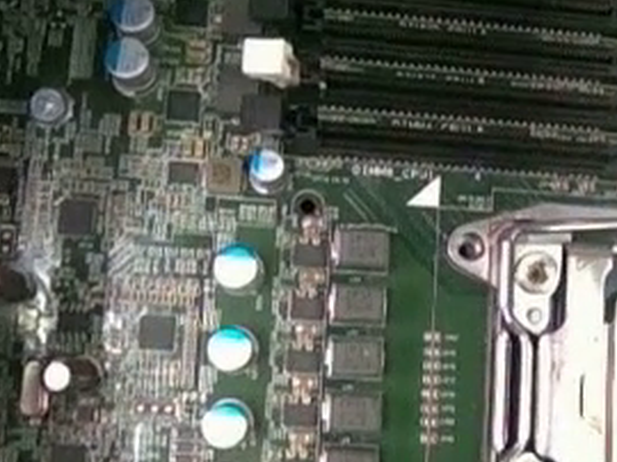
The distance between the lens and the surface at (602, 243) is 176 mm.
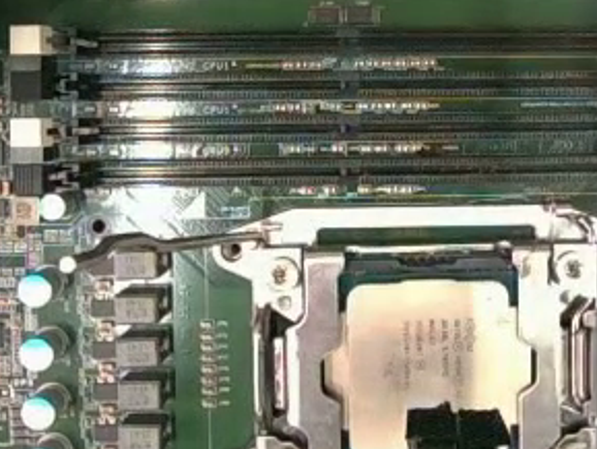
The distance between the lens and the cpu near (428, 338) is 197 mm.
